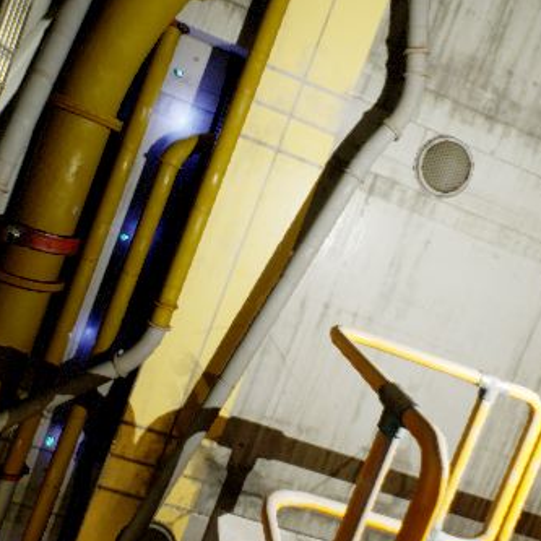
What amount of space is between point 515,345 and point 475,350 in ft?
2.02

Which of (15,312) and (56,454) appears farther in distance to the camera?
(56,454)

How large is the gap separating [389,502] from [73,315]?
5.12 meters

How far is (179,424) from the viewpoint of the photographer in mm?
7064

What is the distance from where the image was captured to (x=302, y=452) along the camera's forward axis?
7.36 m

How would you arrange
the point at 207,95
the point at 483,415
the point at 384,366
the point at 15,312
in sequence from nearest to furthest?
the point at 483,415 < the point at 15,312 < the point at 207,95 < the point at 384,366

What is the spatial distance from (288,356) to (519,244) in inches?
141

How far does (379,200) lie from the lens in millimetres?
6948

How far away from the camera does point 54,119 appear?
607 cm

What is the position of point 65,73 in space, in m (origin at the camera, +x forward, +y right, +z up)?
(6.07, -2.44, 2.36)

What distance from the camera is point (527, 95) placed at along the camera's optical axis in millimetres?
6988

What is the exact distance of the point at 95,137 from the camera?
6217mm

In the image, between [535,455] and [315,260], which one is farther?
[315,260]

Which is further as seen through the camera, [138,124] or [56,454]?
[56,454]

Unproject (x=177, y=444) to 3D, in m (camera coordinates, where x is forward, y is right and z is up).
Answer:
(6.68, -1.17, -2.18)

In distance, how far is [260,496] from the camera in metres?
7.38

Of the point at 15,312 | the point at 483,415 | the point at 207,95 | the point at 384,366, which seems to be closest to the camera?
the point at 483,415

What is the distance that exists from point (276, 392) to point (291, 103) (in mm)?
3856

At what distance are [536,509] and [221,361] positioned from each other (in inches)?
208

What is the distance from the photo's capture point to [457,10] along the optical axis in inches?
263

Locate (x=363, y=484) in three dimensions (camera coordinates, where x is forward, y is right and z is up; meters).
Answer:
(1.86, 0.32, -0.74)

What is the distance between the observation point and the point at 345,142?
6.76 m

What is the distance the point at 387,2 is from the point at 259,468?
21.2ft
